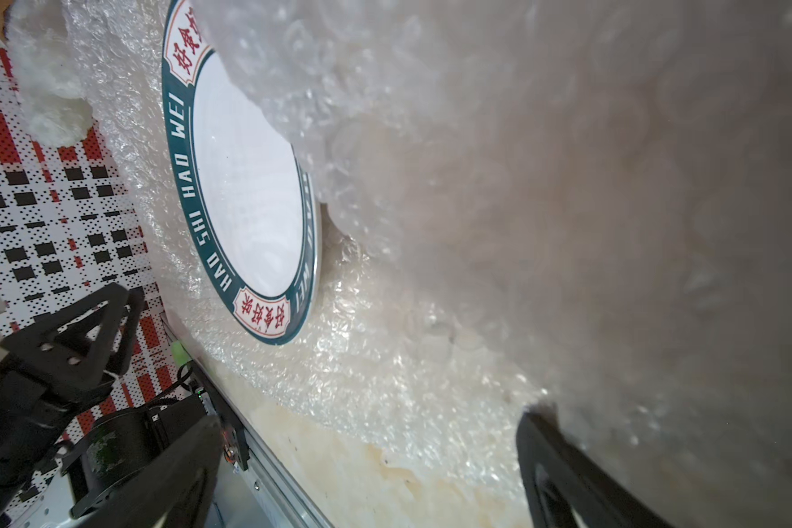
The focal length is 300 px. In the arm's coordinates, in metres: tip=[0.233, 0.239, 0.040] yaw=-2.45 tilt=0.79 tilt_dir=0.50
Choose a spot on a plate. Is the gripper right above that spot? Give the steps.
Plate: pixel (247, 186)
Where the gripper would land: (426, 381)
Error right in the image ≈ -0.129 m
Error up in the image ≈ 0.062 m
Image right, in the arm's axes = (cos(yaw), sin(yaw)) = (cos(-2.45), sin(-2.45)) = (-0.770, -0.638)
Image up, in the arm's axes = (-sin(yaw), cos(yaw)) = (0.638, -0.770)
Move = error right · image right + error up · image up = -0.129 · (-0.770, -0.638) + 0.062 · (0.638, -0.770) = (0.139, 0.035) m
Goal = tip + move = (0.233, 0.239) + (0.139, 0.035) = (0.372, 0.274) m
Length of the move = √(0.139² + 0.035²) = 0.143 m
Lined up (within 0.02 m)? 0.143 ≥ 0.02, so no
